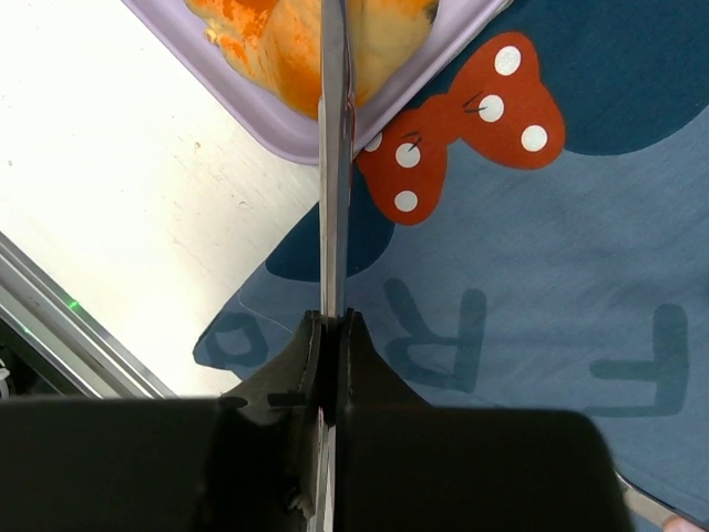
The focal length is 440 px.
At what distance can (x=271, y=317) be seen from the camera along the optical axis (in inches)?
8.51

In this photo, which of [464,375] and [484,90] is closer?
[484,90]

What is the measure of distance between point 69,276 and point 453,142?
23.0 centimetres

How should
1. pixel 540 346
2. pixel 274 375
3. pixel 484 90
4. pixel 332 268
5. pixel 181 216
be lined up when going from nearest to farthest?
pixel 274 375
pixel 332 268
pixel 484 90
pixel 540 346
pixel 181 216

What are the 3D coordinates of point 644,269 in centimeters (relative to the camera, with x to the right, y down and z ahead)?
(11.1, -0.1, 16.5)

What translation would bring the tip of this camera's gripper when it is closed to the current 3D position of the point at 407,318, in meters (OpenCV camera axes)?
(0.030, 0.005, 0.051)

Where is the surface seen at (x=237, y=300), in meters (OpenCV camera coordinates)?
(-0.058, 0.014, 0.216)

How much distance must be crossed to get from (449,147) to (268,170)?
8.0 cm

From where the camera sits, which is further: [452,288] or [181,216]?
[181,216]

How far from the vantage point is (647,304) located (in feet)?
0.553

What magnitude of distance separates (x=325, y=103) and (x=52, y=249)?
0.704 ft

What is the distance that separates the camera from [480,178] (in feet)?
0.550

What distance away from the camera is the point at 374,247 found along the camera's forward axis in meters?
0.190

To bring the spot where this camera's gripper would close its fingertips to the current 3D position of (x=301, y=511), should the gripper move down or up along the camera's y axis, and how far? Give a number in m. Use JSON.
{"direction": "down", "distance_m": 0.029}

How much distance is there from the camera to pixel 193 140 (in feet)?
0.647

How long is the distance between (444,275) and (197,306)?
13.4 centimetres

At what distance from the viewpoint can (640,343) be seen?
0.174 meters

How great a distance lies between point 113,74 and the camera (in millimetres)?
195

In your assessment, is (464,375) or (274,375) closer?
(274,375)

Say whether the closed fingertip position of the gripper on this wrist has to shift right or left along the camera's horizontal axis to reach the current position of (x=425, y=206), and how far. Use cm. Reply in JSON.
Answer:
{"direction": "right", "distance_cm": 3.5}

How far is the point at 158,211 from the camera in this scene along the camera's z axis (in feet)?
0.713

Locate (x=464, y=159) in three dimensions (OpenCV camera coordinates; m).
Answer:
(0.042, -0.043, 0.166)

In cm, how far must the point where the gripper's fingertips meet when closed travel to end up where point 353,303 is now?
5.6

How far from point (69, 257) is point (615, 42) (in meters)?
0.279

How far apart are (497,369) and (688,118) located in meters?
0.119

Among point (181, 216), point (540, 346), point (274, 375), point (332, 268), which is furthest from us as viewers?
point (181, 216)

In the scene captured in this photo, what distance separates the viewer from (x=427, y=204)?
176 millimetres
